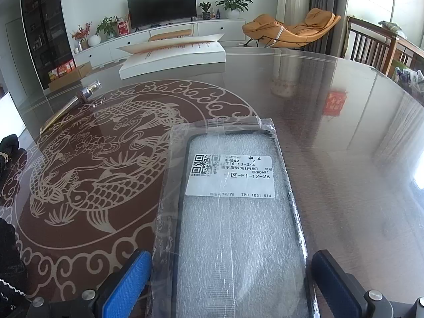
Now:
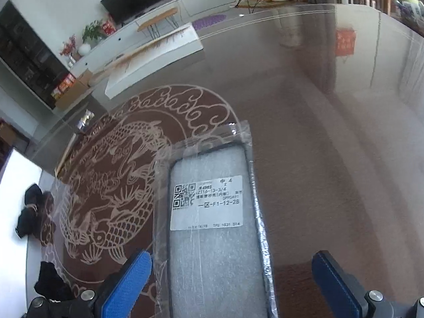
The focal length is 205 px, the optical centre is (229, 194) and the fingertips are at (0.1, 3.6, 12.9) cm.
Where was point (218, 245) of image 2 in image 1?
[246, 214]
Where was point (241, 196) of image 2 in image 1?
[272, 173]
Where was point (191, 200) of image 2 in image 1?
[215, 169]
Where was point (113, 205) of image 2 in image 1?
[106, 166]
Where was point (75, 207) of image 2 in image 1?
[56, 164]
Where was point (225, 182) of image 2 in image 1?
[254, 159]
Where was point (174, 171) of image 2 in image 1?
[194, 143]
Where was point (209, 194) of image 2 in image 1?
[236, 166]
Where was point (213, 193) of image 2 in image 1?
[240, 166]
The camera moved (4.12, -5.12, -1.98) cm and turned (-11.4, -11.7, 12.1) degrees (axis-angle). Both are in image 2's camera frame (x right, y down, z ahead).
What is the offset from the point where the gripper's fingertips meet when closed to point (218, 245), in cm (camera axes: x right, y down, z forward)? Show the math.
In image 1: (246, 214)
Lens distortion: small
Without the rotation = (246, 214) rotated by (11.4, 11.7, -12.1) degrees = (289, 164)
Shift in y = 164 − 245 = -81 px
Pixels from centre = 164 − 194 = -30 px
Depth = (focal length × move down − pixels from centre × move ahead) / shift = (205 × (-5.12) − (-30) × (-1.98)) / (-81) = (-1049.6 − 59.4) / (-81) = -1109 / (-81) = 13.7 cm
Right of the camera = (x − centre x) × depth / focal length = (218 − 229) × 13.7 / 205 = -0.7 cm
Down from the camera = (y − centre y) × depth / focal length = (245 − 194) × 13.7 / 205 = 3.4 cm
Offset = (right, down, depth) − fingertips = (-0.7, 3.4, 13.7) − (0.1, 3.6, 12.9) = (-0.8, -0.2, 0.8) cm
Between the fingers? maybe
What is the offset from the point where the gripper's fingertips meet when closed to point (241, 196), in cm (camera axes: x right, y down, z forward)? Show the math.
In image 1: (272, 173)
Lens distortion: small
Without the rotation = (272, 173) rotated by (11.4, 11.7, -12.1) degrees = (311, 113)
Shift in y = 113 − 196 = -83 px
Pixels from centre = 113 − 194 = -81 px
Depth = (focal length × move down − pixels from centre × move ahead) / shift = (205 × (-5.12) − (-81) × (-1.98)) / (-83) = (-1049.6 − 160.38) / (-83) = -1209.98 / (-83) = 14.6 cm
Right of the camera = (x − centre x) × depth / focal length = (241 − 229) × 14.6 / 205 = 0.9 cm
Down from the camera = (y − centre y) × depth / focal length = (196 − 194) × 14.6 / 205 = 0.1 cm
Offset = (right, down, depth) − fingertips = (0.9, 0.1, 14.6) − (0.1, 3.6, 12.9) = (0.8, -3.5, 1.7) cm
Between the fingers? no
